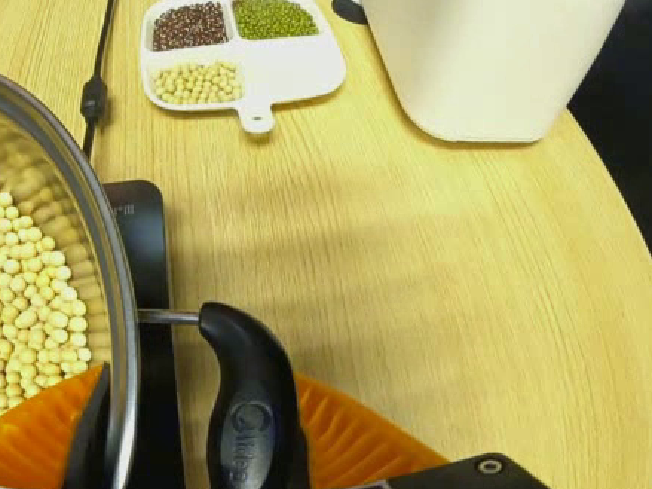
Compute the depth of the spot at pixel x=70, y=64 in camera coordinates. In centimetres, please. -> 32.2 centimeters
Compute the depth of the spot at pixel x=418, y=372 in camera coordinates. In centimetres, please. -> 25.6 centimeters
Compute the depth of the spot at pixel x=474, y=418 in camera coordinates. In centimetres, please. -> 24.6 centimeters
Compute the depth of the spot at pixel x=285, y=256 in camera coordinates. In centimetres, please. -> 27.3 centimeters
